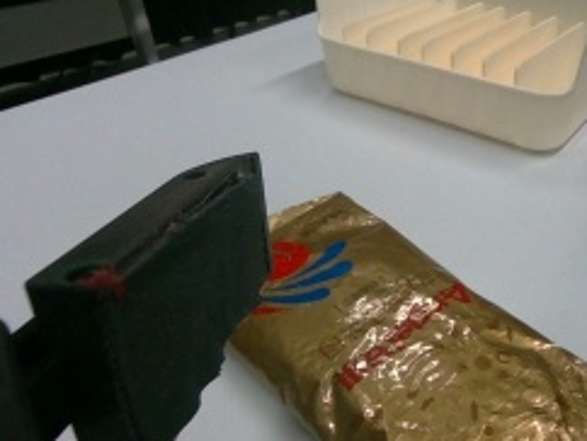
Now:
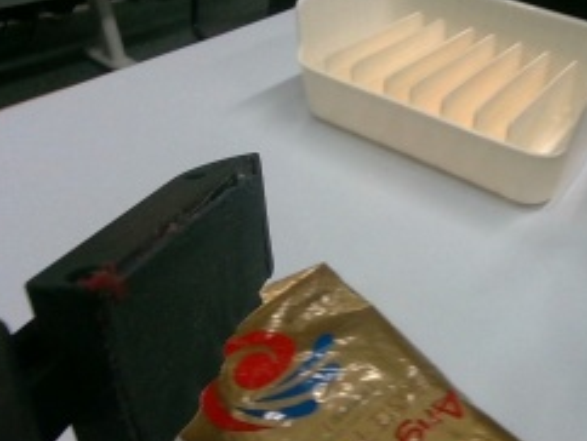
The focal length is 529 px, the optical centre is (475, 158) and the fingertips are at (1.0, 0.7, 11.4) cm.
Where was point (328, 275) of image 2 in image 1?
[343, 199]
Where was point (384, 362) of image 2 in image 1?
[393, 261]
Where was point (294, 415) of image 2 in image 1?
[308, 299]
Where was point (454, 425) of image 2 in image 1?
[461, 308]
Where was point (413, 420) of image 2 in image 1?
[420, 303]
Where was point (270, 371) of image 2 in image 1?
[287, 268]
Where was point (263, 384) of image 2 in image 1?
[280, 276]
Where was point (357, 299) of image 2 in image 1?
[370, 216]
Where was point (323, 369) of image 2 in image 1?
[336, 266]
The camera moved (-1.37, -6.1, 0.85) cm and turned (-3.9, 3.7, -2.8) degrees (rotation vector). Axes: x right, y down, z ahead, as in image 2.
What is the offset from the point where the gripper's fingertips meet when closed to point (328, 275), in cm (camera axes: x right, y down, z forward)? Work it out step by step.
In image 1: (343, 199)
Lens distortion: small
Corrected for the turn = (343, 199) rotated by (3.9, -3.7, 2.8) degrees = (305, 156)
Parallax in y = 156 − 275 = -119 px
Pixels from centre = 156 − 158 = -2 px
Depth = (focal length × move down − pixels from centre × move ahead) ÷ parallax = (529 × (-6.1) − (-2) × 0.85) ÷ (-119) = (-3226.9 − (-1.7)) ÷ (-119) = -3225.2 ÷ (-119) = 27.1 cm
Right of the camera = (x − centre x) × depth ÷ focal length = (328 − 475) × 27.1 ÷ 529 = -7.5 cm
Down from the camera = (y − centre y) × depth ÷ focal length = (275 − 158) × 27.1 ÷ 529 = 6.0 cm
Offset = (right, down, depth) − fingertips = (-7.5, 6.0, 27.1) − (1.0, 0.7, 11.4) = (-8.5, 5.3, 15.7) cm
Between the fingers? no
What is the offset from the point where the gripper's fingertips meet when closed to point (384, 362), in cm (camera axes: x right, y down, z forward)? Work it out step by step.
In image 1: (393, 261)
Lens distortion: small
Corrected for the turn = (393, 261) rotated by (3.9, -3.7, 2.8) degrees = (355, 220)
Parallax in y = 220 − 362 = -142 px
Pixels from centre = 220 − 158 = 62 px
Depth = (focal length × move down − pixels from centre × move ahead) ÷ parallax = (529 × (-6.1) − 62 × 0.85) ÷ (-142) = (-3226.9 − 52.7) ÷ (-142) = -3279.6 ÷ (-142) = 23.1 cm
Right of the camera = (x − centre x) × depth ÷ focal length = (384 − 475) × 23.1 ÷ 529 = -4.0 cm
Down from the camera = (y − centre y) × depth ÷ focal length = (362 − 158) × 23.1 ÷ 529 = 8.9 cm
Offset = (right, down, depth) − fingertips = (-4.0, 8.9, 23.1) − (1.0, 0.7, 11.4) = (-5.0, 8.2, 11.7) cm
Between the fingers? no
